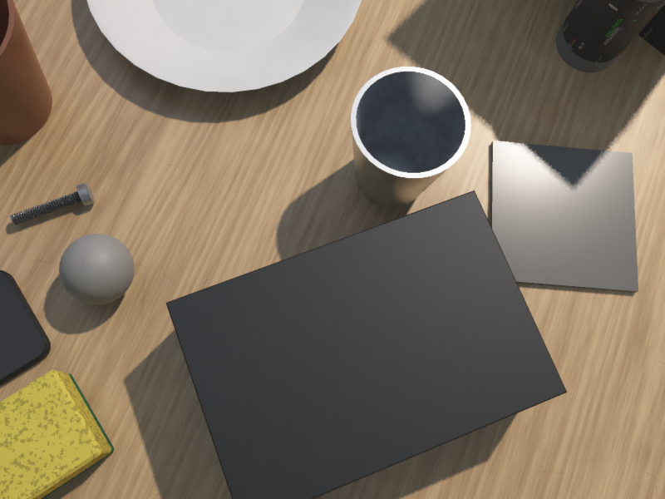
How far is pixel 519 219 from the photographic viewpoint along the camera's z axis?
0.48 meters

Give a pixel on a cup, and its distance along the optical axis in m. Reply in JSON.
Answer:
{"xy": [406, 134], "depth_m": 0.475}

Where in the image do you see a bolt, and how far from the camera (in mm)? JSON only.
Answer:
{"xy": [56, 204], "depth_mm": 460}

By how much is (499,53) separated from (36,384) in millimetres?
397

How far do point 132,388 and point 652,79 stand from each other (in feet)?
1.45

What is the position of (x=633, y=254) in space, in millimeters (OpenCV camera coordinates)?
(212, 4, 480)

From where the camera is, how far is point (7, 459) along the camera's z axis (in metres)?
0.40

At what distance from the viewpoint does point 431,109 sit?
0.44 meters

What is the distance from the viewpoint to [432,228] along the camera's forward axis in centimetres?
41.0

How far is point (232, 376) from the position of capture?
1.251 ft

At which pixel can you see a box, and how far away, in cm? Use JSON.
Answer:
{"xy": [362, 353], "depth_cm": 38.9}

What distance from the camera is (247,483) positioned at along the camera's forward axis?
14.47 inches

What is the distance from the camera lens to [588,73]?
0.52 meters

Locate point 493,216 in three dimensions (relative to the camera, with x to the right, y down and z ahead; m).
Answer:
(0.113, -0.023, 0.481)

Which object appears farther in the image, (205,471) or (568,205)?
(568,205)

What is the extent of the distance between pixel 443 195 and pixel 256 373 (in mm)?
194

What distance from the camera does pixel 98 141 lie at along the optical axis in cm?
48.4

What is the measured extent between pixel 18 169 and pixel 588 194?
1.319 ft

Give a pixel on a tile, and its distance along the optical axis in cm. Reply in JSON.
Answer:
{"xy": [565, 215], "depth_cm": 48.5}

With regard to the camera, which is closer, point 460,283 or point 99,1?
point 460,283

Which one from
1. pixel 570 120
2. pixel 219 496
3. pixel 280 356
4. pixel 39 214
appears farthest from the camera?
pixel 570 120
